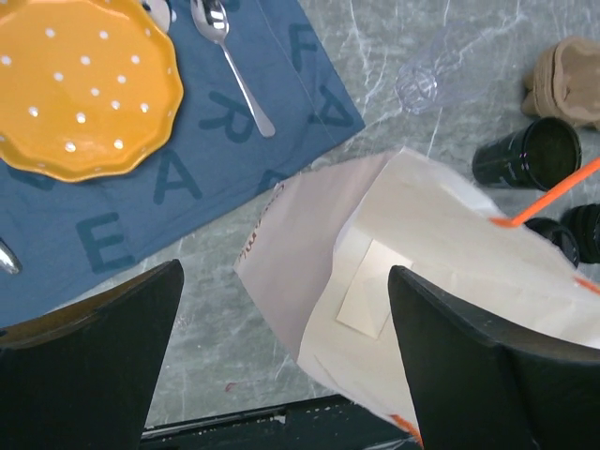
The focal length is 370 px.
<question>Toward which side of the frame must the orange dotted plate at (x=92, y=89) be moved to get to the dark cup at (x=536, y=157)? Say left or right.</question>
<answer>right</answer>
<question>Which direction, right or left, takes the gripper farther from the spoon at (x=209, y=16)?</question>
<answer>right</answer>
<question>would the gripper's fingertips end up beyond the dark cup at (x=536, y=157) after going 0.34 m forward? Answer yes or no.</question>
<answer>yes</answer>
